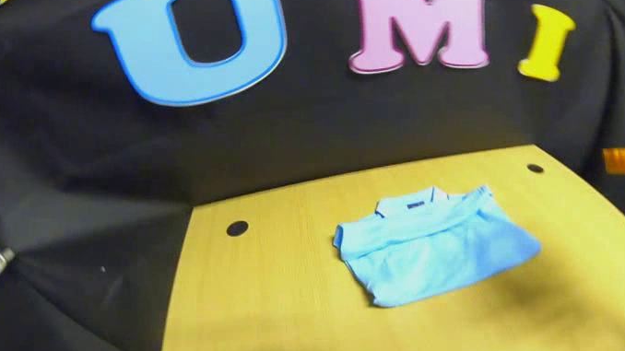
Q1. How much farther than the wooden table near <296, 331> is point <457, 76> from the camera?
[A] 15.5 cm
[B] 11.1 cm
A1. A

Q2. How much farther than point <396, 92> is point <283, 205> from the camera?
[A] 9.6 cm
[B] 15.5 cm
[C] 25.1 cm
A2. A

Q3. Work out which of point <392, 100> and point <202, 88> is closer to the camera.
[A] point <392, 100>
[B] point <202, 88>
A3. B

Q4. distance the wooden table near <296, 331> and point <396, 92>
[A] 33.1 cm
[B] 51.0 cm
A4. B

